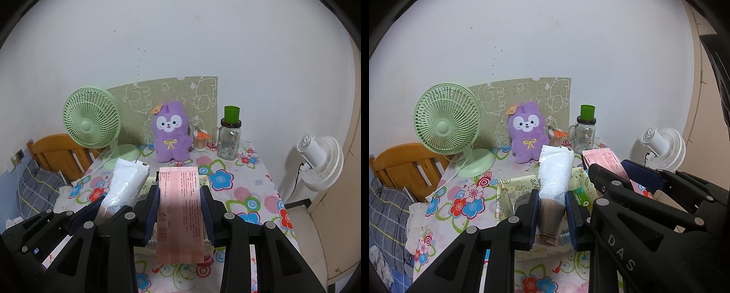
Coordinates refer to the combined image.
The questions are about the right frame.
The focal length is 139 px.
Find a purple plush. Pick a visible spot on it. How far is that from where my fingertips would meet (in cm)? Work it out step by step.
Where the fingertips would meet: at (550, 193), depth ≈ 13.1 cm
Purple plush: at (526, 133), depth ≈ 46.4 cm
Ahead = object depth - fingertip depth = 46.4 - 13.1 = 33.3 cm
Right of the fingertips ≈ -8.2 cm
Down from the fingertips ≈ -11.9 cm
Straight-line distance = √(ahead² + right² + down²) = √(33.3² + (-8.2)² + (-11.9)²) = 36.3 cm
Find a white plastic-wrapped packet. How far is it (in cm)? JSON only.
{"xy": [555, 171], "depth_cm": 12.2}
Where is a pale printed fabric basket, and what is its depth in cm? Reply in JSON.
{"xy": [504, 187], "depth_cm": 28.1}
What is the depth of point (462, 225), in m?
0.275
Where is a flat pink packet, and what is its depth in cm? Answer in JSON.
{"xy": [604, 159], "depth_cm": 14.3}
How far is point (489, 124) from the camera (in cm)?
52.8
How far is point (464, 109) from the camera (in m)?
0.283
